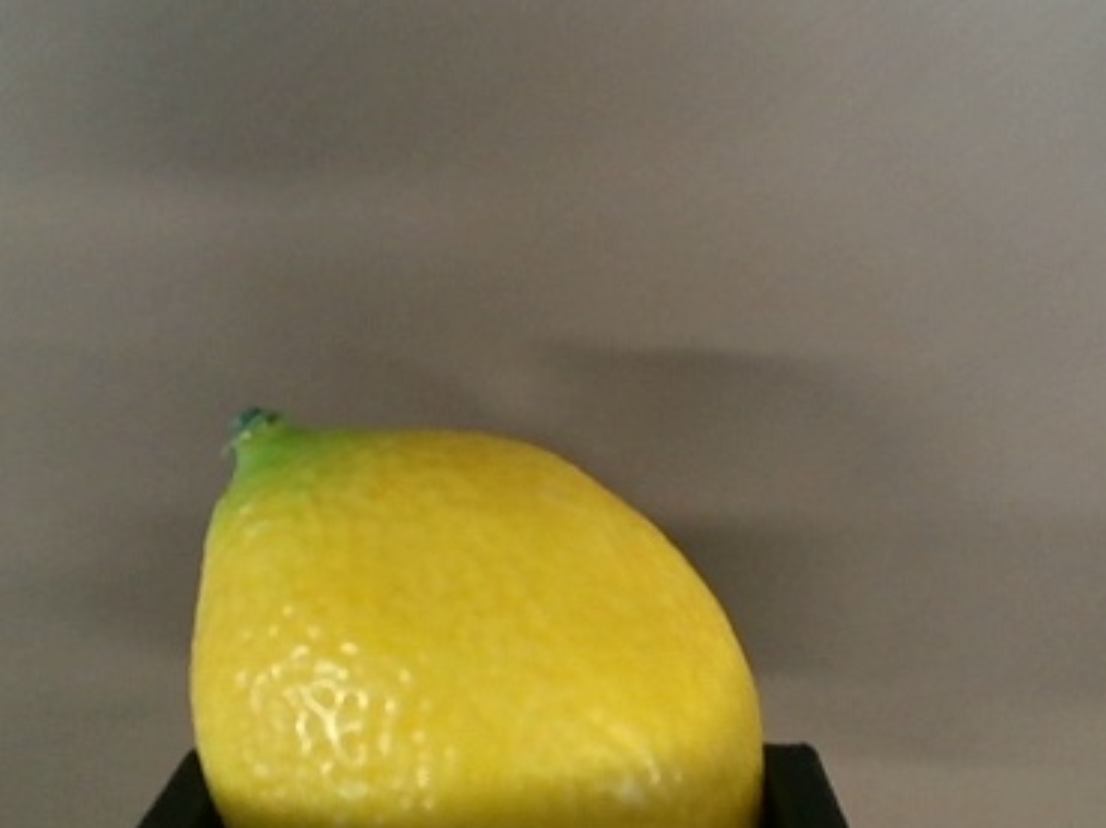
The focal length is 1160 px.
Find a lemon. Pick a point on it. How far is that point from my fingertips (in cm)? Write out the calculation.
Where the fingertips would meet: pixel (505, 784), depth ~ 16.4 cm
Lemon: pixel (476, 709), depth ~ 12.7 cm
Ahead = object depth - fingertip depth = 12.7 - 16.4 = -3.7 cm
Right of the fingertips ~ -0.1 cm
Down from the fingertips ~ -2.2 cm
Distance = sqrt(ahead**2 + right**2 + down**2) = sqrt((-3.7)**2 + (-0.1)**2 + (-2.2)**2) = 4.3 cm
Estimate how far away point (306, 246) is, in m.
0.184
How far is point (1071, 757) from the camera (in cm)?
20.4
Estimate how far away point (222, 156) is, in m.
0.180
